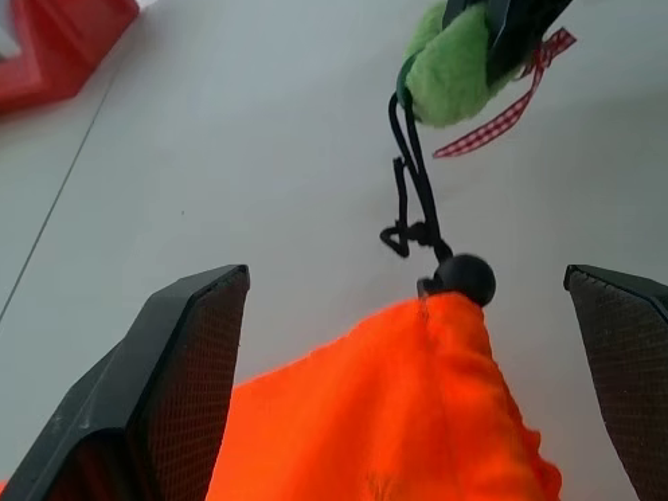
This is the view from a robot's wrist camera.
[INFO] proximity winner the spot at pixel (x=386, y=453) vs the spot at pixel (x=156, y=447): the spot at pixel (x=156, y=447)
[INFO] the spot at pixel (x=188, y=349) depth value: 0.072 m
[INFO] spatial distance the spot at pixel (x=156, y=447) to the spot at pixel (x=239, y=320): 0.039 m
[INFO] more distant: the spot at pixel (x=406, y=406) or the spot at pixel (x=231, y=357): the spot at pixel (x=406, y=406)
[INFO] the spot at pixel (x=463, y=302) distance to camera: 0.120 m
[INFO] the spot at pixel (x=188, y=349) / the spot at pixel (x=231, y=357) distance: 0.022 m
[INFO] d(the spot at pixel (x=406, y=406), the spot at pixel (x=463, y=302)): 0.026 m
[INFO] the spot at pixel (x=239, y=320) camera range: 0.100 m
